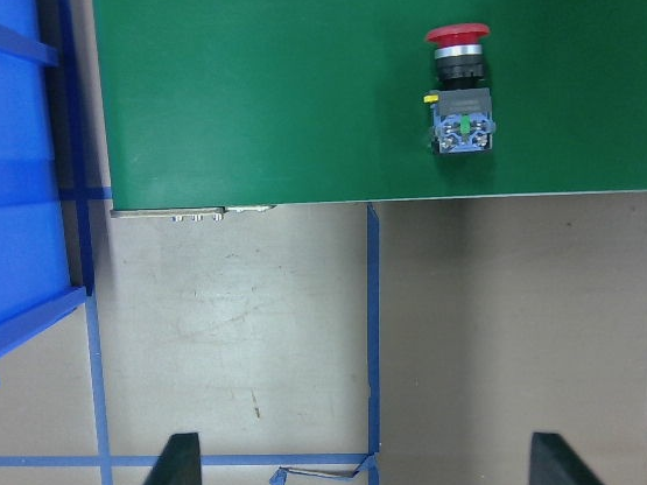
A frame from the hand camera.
Camera distance of the point at (x=531, y=93)?
Answer: 35.9 cm
i need the depth for the point at (x=220, y=355)
Answer: 46.4 cm
Is distance camera to the point at (x=480, y=308) smaller than 30 cm? Answer yes or no.
Answer: no
